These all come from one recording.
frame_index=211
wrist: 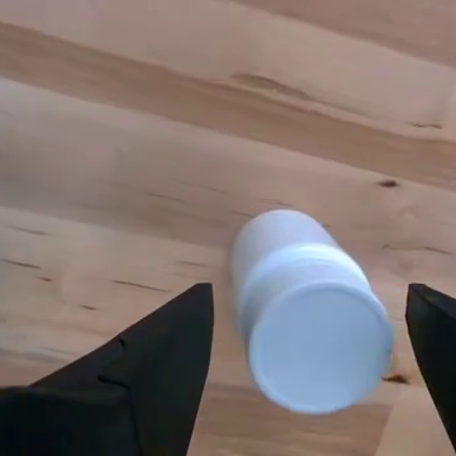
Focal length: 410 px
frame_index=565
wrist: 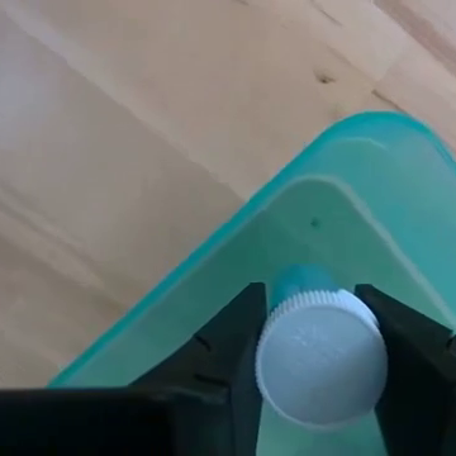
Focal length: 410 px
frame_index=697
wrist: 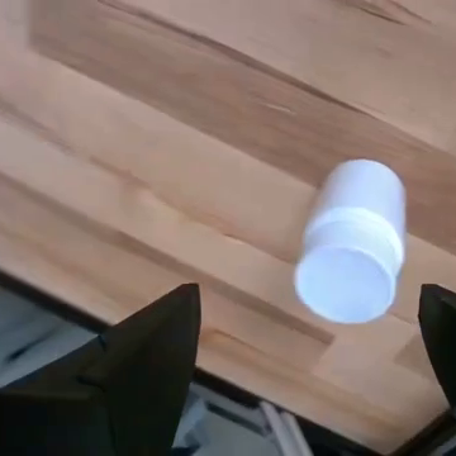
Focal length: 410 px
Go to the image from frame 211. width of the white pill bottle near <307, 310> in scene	32 millimetres
